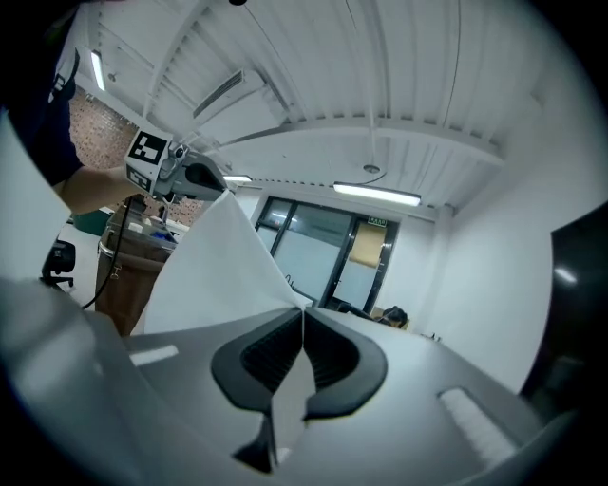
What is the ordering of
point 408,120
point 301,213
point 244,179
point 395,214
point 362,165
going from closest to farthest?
point 408,120 < point 362,165 < point 395,214 < point 244,179 < point 301,213

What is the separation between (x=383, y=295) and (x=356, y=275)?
26.96 inches

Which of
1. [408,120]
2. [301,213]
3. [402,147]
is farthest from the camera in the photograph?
[301,213]

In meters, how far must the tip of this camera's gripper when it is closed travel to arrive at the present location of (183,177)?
0.281

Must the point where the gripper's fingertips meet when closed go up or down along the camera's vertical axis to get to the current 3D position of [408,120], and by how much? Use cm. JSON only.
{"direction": "up", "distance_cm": 124.1}

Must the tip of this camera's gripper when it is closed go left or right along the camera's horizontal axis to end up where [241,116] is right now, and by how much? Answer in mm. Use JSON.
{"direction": "left", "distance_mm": 762}

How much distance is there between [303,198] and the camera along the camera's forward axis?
11.698ft

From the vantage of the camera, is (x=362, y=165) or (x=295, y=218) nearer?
(x=362, y=165)

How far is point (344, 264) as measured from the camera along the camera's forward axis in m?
2.881

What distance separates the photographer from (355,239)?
292.9 centimetres

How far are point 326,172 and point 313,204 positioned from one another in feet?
3.690

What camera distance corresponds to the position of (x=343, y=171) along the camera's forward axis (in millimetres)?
2303

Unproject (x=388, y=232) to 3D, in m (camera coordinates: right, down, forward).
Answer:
(1.695, -0.129, 2.690)

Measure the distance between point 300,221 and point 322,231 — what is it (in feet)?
2.155

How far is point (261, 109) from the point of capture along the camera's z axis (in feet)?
3.972

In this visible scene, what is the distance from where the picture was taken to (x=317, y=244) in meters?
3.226

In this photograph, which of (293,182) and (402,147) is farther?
(293,182)

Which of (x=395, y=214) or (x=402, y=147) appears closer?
(x=402, y=147)

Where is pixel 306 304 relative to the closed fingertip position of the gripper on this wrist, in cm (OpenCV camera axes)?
(3.4, 115.7, 238.8)

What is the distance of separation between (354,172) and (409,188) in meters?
0.940

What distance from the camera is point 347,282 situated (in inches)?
108.56

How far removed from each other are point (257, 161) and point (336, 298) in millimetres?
3426

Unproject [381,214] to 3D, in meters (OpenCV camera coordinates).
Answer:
(1.502, -0.479, 2.607)

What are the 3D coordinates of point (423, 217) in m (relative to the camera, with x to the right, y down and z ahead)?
(2.092, -0.364, 2.109)

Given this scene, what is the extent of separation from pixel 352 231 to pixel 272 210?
7.781 ft

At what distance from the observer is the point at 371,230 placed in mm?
2845

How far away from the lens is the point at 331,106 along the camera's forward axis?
124.2cm
